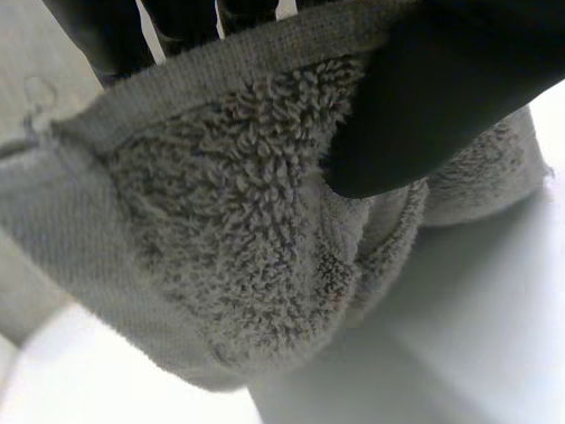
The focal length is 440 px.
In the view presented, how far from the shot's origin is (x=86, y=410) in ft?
1.409

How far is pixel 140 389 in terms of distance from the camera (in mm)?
399

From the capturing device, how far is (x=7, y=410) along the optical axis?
1.764 ft

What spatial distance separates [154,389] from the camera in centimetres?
38.5

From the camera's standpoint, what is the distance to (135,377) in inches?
16.56

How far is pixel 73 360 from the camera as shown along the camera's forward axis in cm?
53.6

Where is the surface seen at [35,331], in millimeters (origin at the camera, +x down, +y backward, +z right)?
(183, -696, -378)

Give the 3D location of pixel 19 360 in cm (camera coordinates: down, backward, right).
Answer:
(21.0, -64.2, -36.9)

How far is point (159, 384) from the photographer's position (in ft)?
1.270

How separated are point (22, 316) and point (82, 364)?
0.244 meters

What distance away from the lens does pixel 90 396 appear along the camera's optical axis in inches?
17.55

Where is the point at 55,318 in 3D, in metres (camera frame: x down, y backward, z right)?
(0.163, -0.695, -0.347)

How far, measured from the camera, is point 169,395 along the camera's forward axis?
367 millimetres
